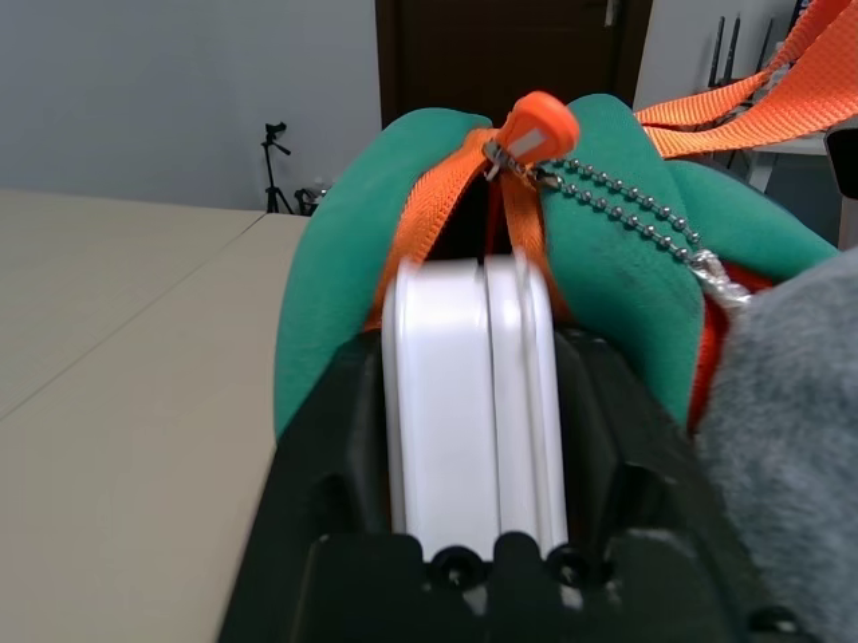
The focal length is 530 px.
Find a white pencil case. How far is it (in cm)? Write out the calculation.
Location: (473, 389)
Edges: (387, 415), (558, 403)
Apparent size = sqrt((558 - 387)^2 + (415 - 403)^2) = 171 px
Real size ≈ 3.0 cm
Distance = focal length * real size / apparent size = 530 * 3.0 / 171 = 9.3 cm
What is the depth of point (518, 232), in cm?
10.5
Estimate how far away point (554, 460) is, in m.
0.089
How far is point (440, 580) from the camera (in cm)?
6.2
